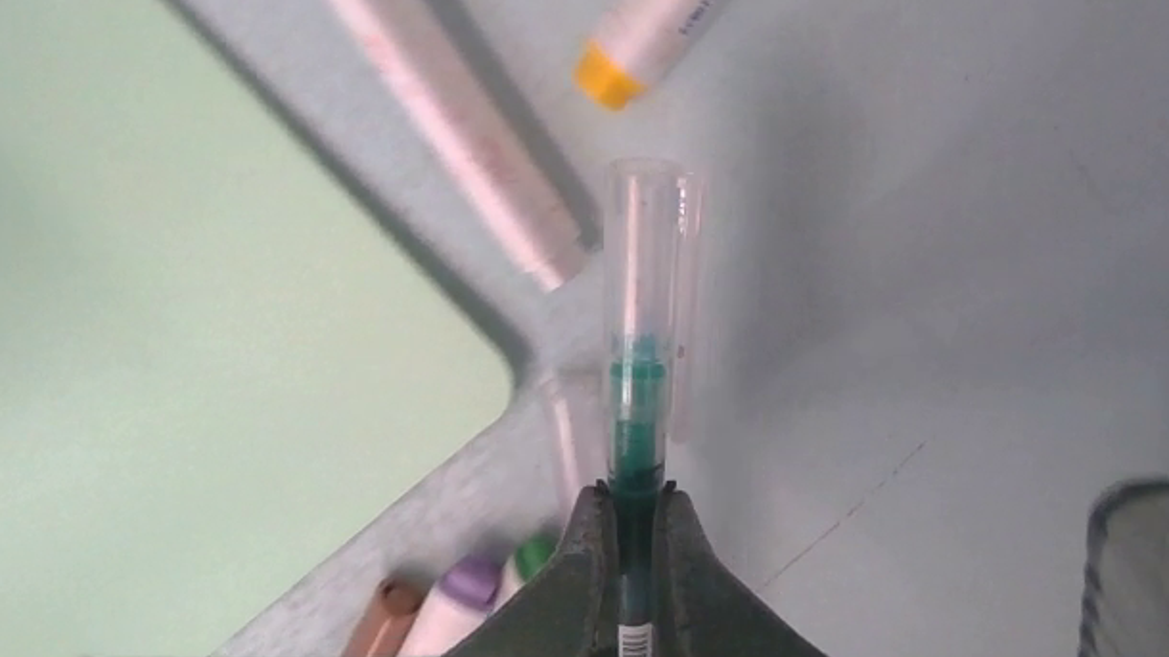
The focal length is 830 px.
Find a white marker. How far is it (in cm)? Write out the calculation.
Pixel: (451, 133)
Opposite edges: (416, 125), (477, 82)
Apparent span = √((477 - 416)² + (125 - 82)²) = 75 px
Real span ≈ 1.2 cm
Distance from the camera = focal length · real span / apparent span = 830 · 1.2 / 75 = 13.3 cm
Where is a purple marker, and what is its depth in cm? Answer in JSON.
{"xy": [457, 606], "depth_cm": 17.8}
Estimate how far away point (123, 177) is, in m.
0.15
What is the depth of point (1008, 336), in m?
0.16
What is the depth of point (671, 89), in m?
0.14
